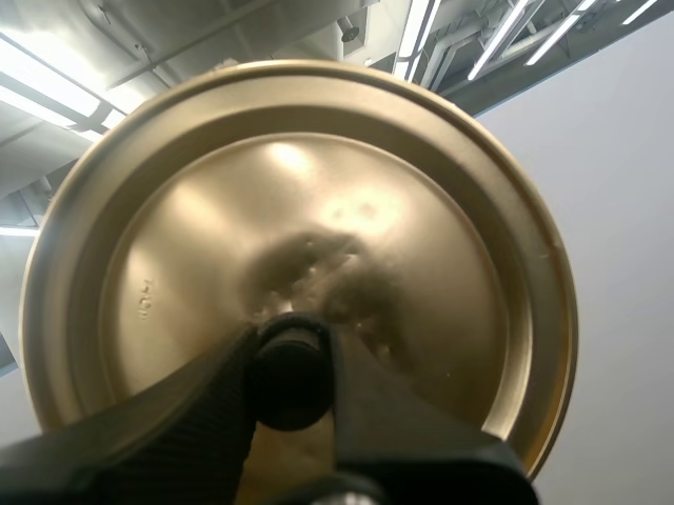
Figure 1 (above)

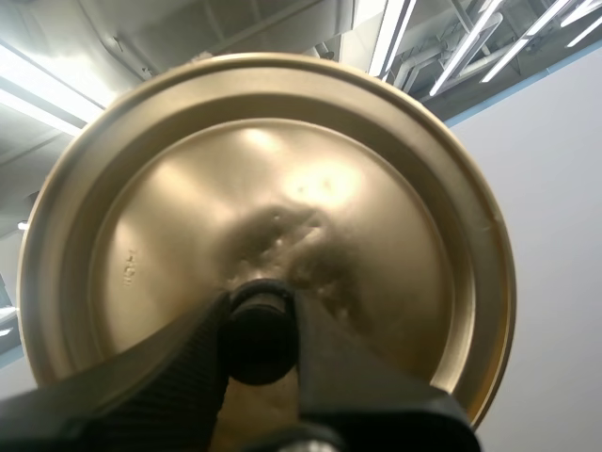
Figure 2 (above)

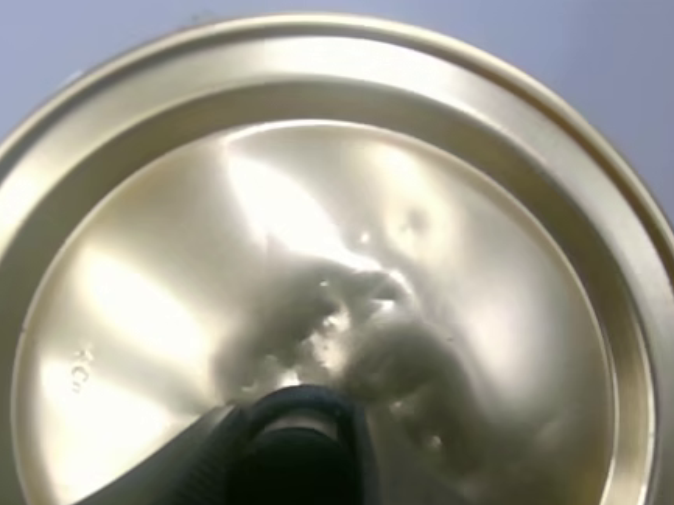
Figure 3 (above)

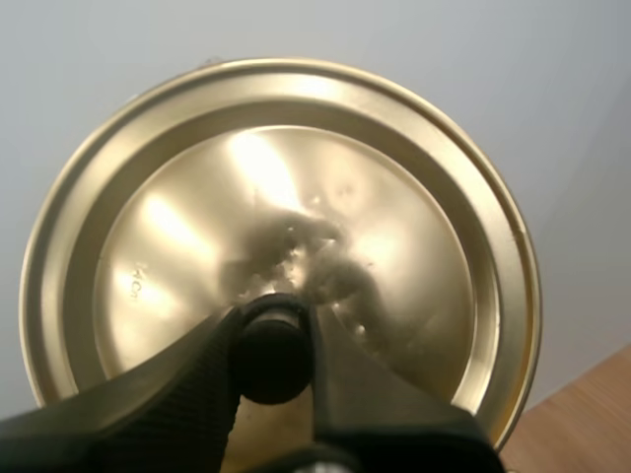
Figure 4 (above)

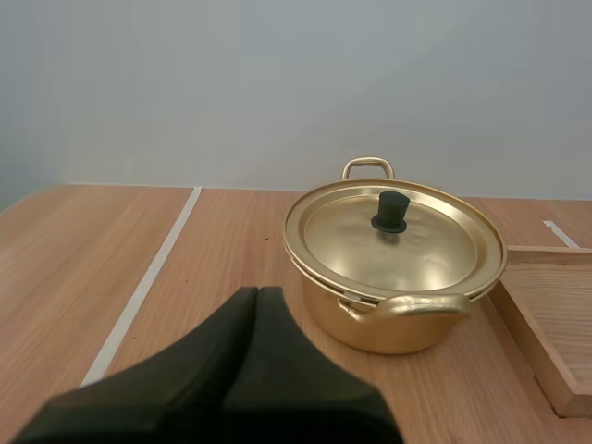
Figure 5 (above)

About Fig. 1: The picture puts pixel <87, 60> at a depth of 166 cm.
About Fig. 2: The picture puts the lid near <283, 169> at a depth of 13 cm.
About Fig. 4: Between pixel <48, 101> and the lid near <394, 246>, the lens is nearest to the lid near <394, 246>.
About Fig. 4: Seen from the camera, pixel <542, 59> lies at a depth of 38 cm.
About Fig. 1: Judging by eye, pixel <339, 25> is 238 cm from the camera.
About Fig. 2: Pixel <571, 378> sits 47 cm from the camera.
